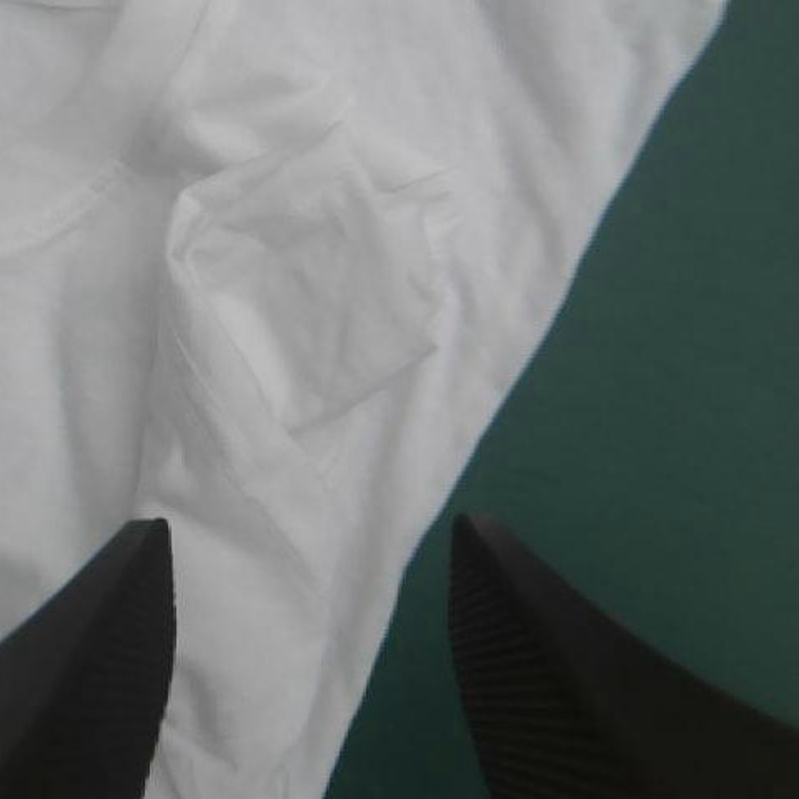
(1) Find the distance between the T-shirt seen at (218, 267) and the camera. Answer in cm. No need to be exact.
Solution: 22
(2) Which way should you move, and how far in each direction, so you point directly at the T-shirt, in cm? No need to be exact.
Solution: 2 to the left; 2 up
